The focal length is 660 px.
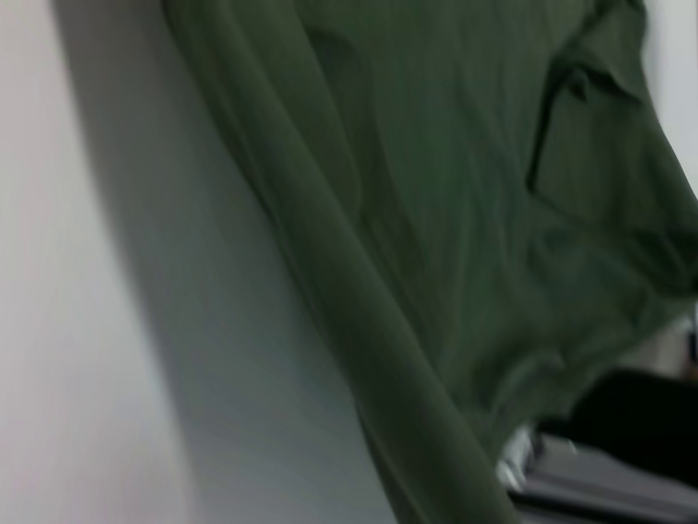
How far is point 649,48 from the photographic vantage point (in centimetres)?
60.8

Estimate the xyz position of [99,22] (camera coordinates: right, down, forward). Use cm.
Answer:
(-7.2, -7.3, 20.1)

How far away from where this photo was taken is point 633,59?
1.836 feet

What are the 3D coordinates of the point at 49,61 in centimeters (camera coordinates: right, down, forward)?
(-8.2, -5.8, 18.9)

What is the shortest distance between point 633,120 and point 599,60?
0.340ft

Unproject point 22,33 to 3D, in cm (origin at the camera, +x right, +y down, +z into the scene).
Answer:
(-8.7, -6.4, 18.3)

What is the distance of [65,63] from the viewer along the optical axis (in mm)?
193

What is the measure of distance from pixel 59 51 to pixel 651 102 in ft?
1.78

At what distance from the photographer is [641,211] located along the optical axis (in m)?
0.55

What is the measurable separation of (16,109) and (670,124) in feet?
2.13

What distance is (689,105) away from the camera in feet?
2.46

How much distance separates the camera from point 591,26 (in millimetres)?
476

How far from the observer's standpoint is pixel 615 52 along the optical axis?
515mm

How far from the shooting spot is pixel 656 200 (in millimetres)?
550

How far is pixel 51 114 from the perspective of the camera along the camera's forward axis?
19.1cm
